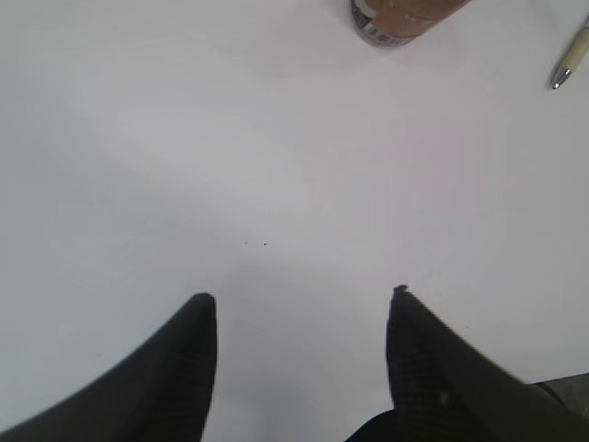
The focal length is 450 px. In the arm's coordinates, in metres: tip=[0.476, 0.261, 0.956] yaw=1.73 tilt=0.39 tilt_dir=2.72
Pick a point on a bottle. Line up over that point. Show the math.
Bottle: at (387, 22)
Spot straight below the gripper: (238, 240)
Offset right in the image ≈ 0.085 m
Offset up in the image ≈ 0.135 m
Image right, in the arm's axes = (cos(yaw), sin(yaw)) = (cos(1.73), sin(1.73)) = (-0.159, 0.987)
Image up, in the arm's axes = (-sin(yaw), cos(yaw)) = (-0.987, -0.159)
Move = offset right · image right + offset up · image up = 0.085 · (-0.159, 0.987) + 0.135 · (-0.987, -0.159) = (-0.147, 0.062) m
Goal = tip + move = (0.476, 0.261) + (-0.147, 0.062) = (0.329, 0.323) m
Length of the move = √((-0.147)² + 0.062²) = 0.160 m
Lined up before the move (within 0.02 m)? 0.160 ≥ 0.02, so no
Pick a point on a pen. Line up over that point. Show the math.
Pen: at (580, 48)
Spot straight below the gripper: (238, 240)
Offset right in the image ≈ 0.254 m
Offset up in the image ≈ 0.143 m
Image right, in the arm's axes = (cos(yaw), sin(yaw)) = (cos(1.73), sin(1.73)) = (-0.159, 0.987)
Image up, in the arm's axes = (-sin(yaw), cos(yaw)) = (-0.987, -0.159)
Move = offset right · image right + offset up · image up = 0.254 · (-0.159, 0.987) + 0.143 · (-0.987, -0.159) = (-0.182, 0.228) m
Goal = tip + move = (0.476, 0.261) + (-0.182, 0.228) = (0.294, 0.489) m
Length of the move = √((-0.182)² + 0.228²) = 0.292 m
Lined up before the move (within 0.02 m)? 0.292 ≥ 0.02, so no
